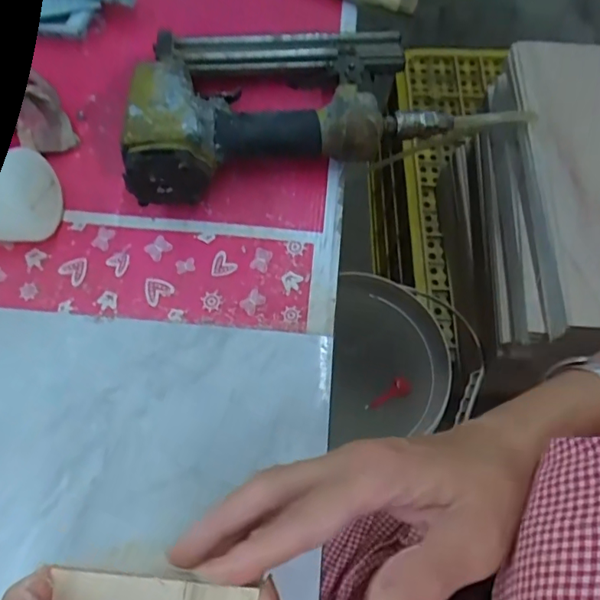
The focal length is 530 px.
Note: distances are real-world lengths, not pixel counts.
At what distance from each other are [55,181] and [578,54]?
1.874 ft

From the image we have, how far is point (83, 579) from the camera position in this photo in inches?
8.61

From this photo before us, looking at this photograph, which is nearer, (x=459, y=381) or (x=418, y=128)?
(x=418, y=128)

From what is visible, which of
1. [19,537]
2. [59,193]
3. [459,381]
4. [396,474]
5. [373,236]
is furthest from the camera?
[373,236]

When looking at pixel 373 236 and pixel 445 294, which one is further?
pixel 373 236

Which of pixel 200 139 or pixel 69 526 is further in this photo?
pixel 200 139

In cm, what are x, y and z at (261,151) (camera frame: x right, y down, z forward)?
(-3.0, -11.7, 41.3)

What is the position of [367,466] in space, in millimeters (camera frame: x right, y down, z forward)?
(30, 73, 231)

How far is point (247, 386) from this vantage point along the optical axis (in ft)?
1.177

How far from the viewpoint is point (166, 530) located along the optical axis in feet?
1.078

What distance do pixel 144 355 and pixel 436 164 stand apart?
2.294 feet

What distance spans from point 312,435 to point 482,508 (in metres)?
0.142

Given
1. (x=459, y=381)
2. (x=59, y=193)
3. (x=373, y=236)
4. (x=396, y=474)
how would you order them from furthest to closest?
(x=373, y=236), (x=459, y=381), (x=59, y=193), (x=396, y=474)

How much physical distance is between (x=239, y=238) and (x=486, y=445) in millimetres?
243

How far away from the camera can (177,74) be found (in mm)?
402

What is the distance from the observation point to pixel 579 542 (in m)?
0.188

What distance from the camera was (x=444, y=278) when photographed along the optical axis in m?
0.825

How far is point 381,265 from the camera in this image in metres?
1.103

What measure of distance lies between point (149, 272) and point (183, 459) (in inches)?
5.66

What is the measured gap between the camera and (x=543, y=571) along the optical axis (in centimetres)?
19.4

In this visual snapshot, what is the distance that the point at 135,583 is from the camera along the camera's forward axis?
8.63 inches

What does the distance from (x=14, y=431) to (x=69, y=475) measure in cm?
5.0

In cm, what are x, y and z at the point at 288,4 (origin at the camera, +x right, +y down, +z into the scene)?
(-1.1, -28.6, 50.8)
